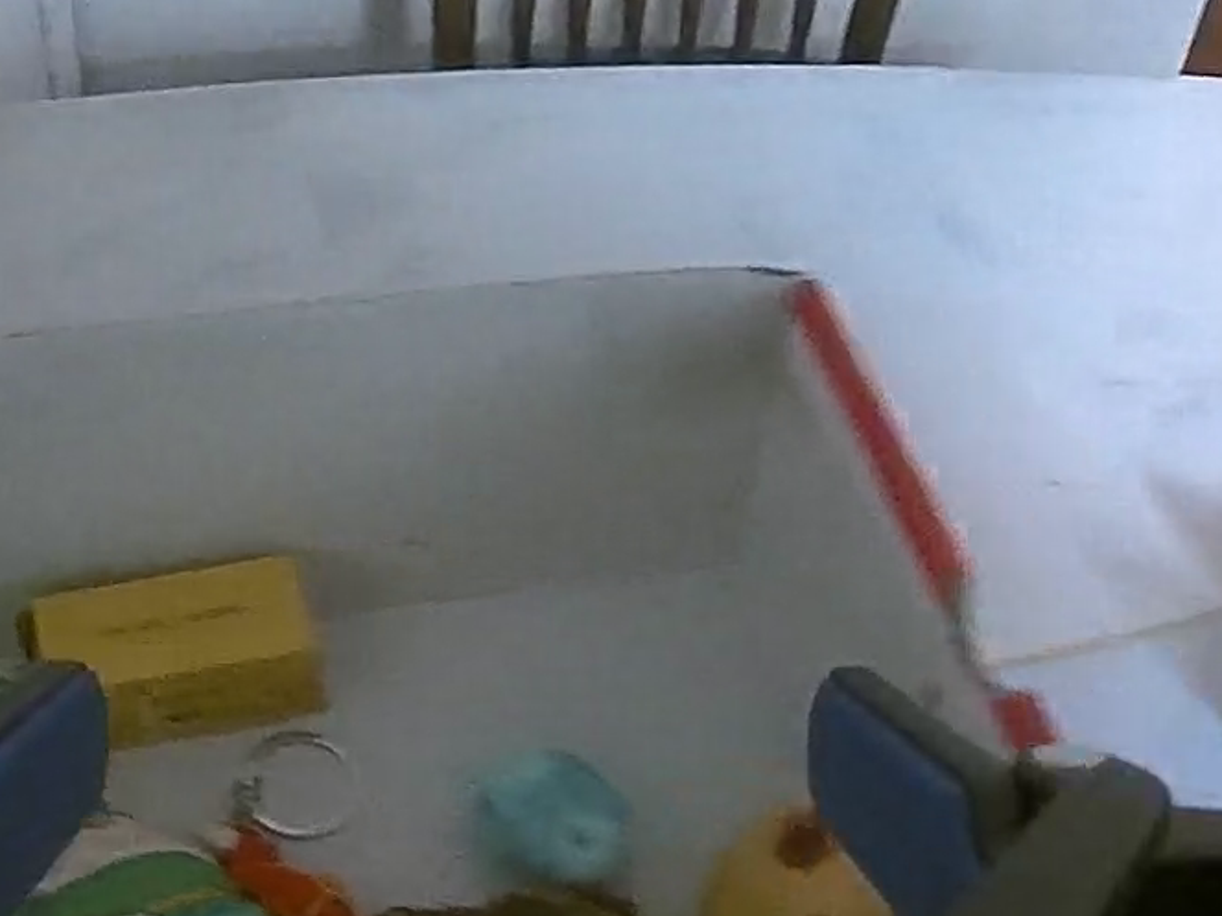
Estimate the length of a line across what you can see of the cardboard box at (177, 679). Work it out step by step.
Physical span ~ 4.1 cm
Edges: (160, 576), (187, 736)
Span in the image = sqrt((187 - 160)**2 + (736 - 576)**2) = 162 px
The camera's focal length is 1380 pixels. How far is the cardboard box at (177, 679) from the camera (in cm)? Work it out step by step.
Depth = focal length * physical span / span in the image = 1380 * 4.1 / 162 = 34.9 cm
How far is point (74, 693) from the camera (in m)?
0.132
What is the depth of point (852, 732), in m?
0.130
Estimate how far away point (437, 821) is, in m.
0.327
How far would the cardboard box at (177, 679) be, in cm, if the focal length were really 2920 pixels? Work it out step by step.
Depth = focal length * physical span / span in the image = 2920 * 4.1 / 162 = 73.9 cm
